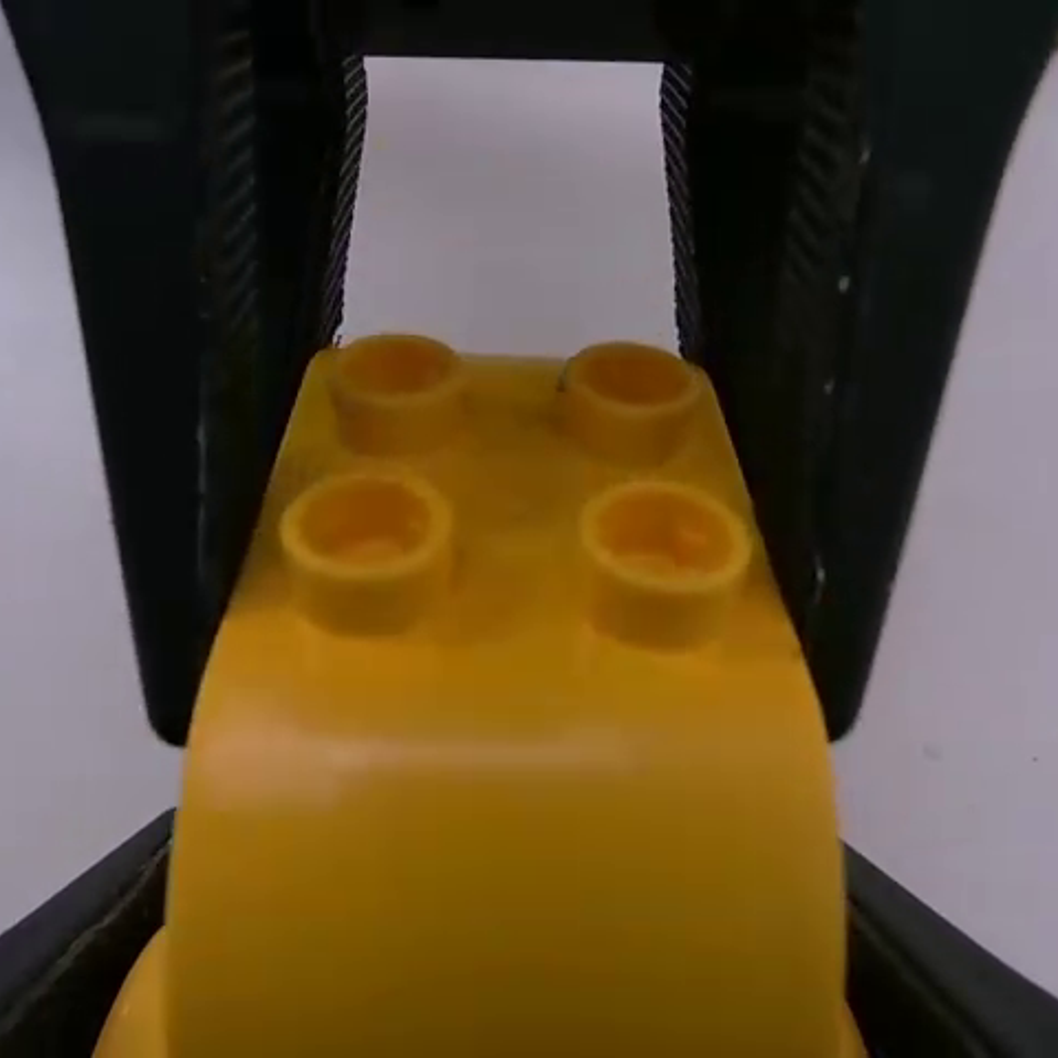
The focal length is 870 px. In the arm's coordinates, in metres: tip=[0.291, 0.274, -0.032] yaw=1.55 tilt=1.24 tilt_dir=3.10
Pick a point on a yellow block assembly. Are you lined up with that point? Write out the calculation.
Yellow block assembly: pixel (505, 803)
Going straight down, the gripper lands at: (482, 856)
Offset right in the image ~ -0.002 m
Offset up in the image ~ -0.020 m (as if seen from straight overhead; perspective puts the point's pixel above the landing spot)
Image right, in the arm's axes = (cos(yaw), sin(yaw)) = (cos(1.55), sin(1.55)) = (0.021, 1.000)
Image up, in the arm's axes = (-sin(yaw), cos(yaw)) = (-1.000, 0.021)
Move = offset right * image right + offset up * image up = -0.002 * (0.021, 1.000) + (-0.020) * (-1.000, 0.021) = (0.020, -0.002) m
Target = tip + move = (0.291, 0.274) + (0.020, -0.002) = (0.311, 0.272) m
Distance to move = sqrt(0.020**2 + (-0.002)**2) = 0.02010 m
Lined up (within 0.02 m)? 0.02010 >= 0.02, so no
